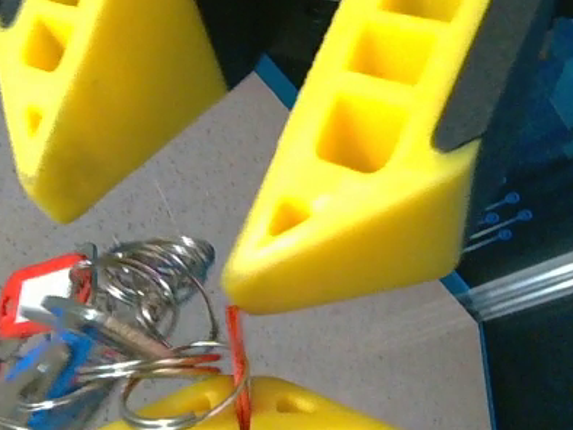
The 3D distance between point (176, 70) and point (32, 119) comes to 36 mm.
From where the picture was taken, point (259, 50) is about 155 mm away.
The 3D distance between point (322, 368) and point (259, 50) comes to 406 mm.
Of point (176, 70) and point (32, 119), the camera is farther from point (176, 70).
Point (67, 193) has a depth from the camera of 105 mm.
